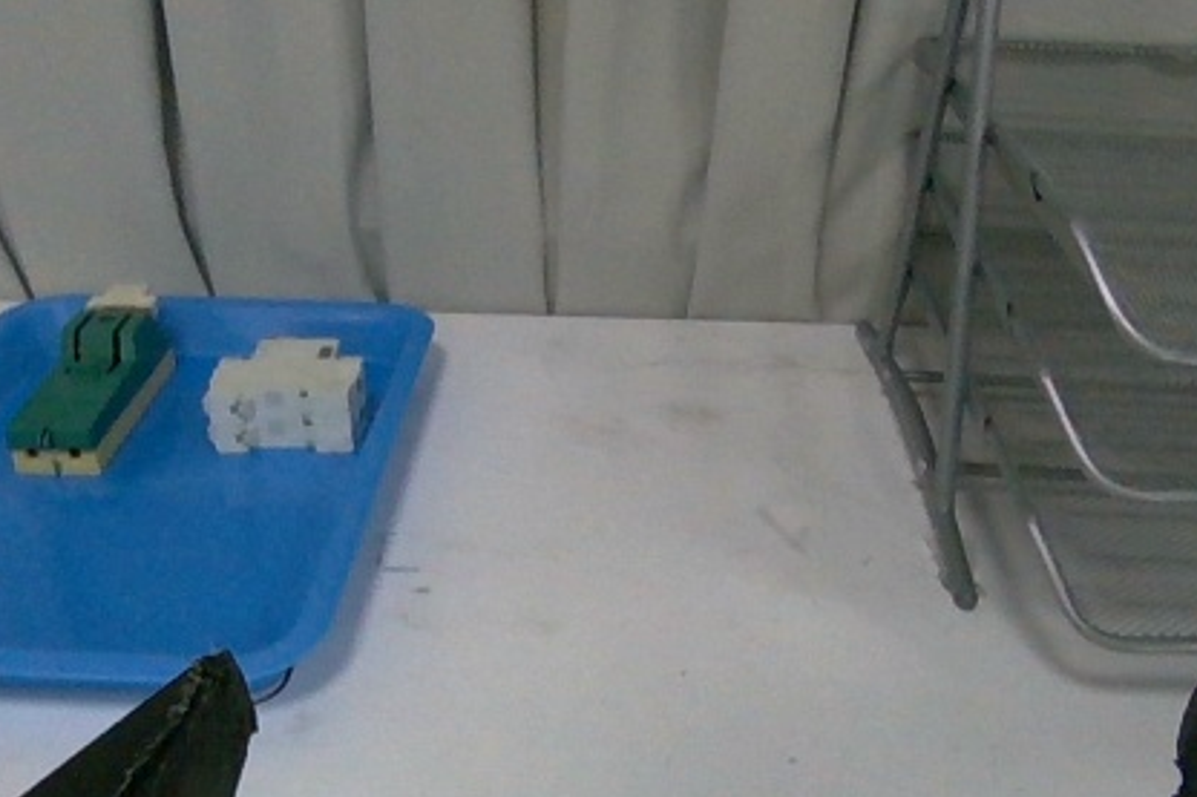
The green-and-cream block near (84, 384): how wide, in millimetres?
57 mm or so.
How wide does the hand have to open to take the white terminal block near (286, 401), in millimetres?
I'd estimate 82 mm.
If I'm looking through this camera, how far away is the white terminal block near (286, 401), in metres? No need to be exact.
About 0.60 m.
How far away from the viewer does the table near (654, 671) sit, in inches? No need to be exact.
I'd say 19 in.
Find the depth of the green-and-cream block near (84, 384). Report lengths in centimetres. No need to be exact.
About 62 cm from the camera.
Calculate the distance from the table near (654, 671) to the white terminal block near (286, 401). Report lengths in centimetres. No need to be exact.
I get 25 cm.
